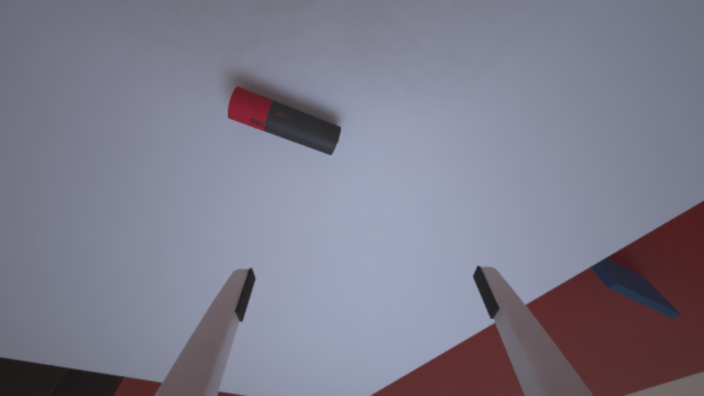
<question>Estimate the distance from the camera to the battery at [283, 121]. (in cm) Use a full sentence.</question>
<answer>Seen from the camera, the battery at [283, 121] lies at a depth of 17.5 cm.</answer>
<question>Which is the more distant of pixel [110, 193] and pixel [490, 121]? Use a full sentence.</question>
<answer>Seen from the camera, of pixel [110, 193] and pixel [490, 121] the further one is pixel [110, 193].</answer>
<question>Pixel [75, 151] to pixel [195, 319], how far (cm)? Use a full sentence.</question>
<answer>Going straight from pixel [75, 151] to pixel [195, 319] covers 24.6 cm.</answer>
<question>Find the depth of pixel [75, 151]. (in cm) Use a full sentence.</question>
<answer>Pixel [75, 151] is at a depth of 20.8 cm.</answer>
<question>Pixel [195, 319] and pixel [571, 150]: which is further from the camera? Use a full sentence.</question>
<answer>When pixel [195, 319] and pixel [571, 150] are compared by camera distance, the farther is pixel [195, 319].</answer>
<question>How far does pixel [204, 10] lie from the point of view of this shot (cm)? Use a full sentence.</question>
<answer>The camera depth at pixel [204, 10] is 15.5 cm.</answer>
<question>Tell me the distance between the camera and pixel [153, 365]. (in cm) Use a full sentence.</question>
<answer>Along the camera's viewing axis, pixel [153, 365] is 44.8 cm out.</answer>
